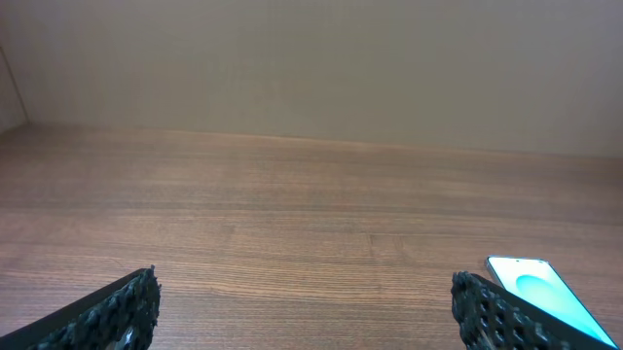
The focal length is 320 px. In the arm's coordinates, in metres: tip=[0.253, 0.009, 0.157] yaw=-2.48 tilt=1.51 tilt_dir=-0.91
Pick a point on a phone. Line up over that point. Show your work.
Phone: at (541, 290)
Spot straight below the gripper: below the image
Error right in the image ~ 0.244 m
Error up in the image ~ 0.156 m
Image right, in the arm's axes = (cos(yaw), sin(yaw)) = (cos(-2.48), sin(-2.48)) = (-0.789, -0.614)
Image up, in the arm's axes = (-sin(yaw), cos(yaw)) = (0.614, -0.789)
Move = error right * image right + error up * image up = 0.244 * (-0.789, -0.614) + 0.156 * (0.614, -0.789) = (-0.097, -0.273) m
New position = tip + move = (0.253, 0.009) + (-0.097, -0.273) = (0.156, -0.264) m
Length of the move = sqrt((-0.097)**2 + (-0.273)**2) = 0.290 m
Already lined up (within 0.02 m)? 0.290 >= 0.02, so no
